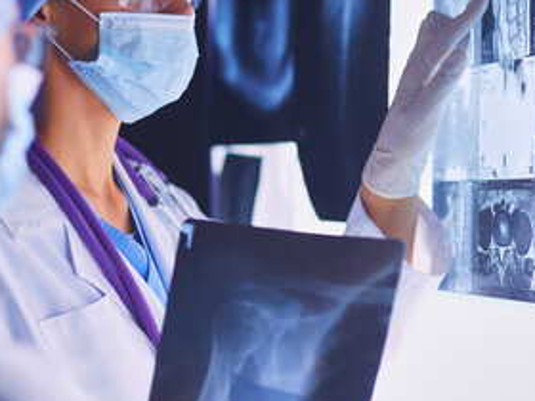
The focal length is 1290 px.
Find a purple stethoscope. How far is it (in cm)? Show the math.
Location: (96, 228)
Edge pixels: (39, 140), (157, 350)
Size in the image = √((157 - 39)² + (350 - 140)²) = 241 px
Real size ≈ 22.4 cm
Depth = focal length · real size / size in the image = 1290 · 22.4 / 241 = 119.9 cm
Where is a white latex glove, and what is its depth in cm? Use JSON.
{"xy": [421, 102], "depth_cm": 117.7}
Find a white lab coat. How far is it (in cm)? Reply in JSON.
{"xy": [85, 298], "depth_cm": 115.0}
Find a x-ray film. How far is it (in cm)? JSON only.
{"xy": [306, 35], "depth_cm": 157.6}
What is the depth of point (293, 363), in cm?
108.6
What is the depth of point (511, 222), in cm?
123.1
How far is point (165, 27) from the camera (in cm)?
126.6
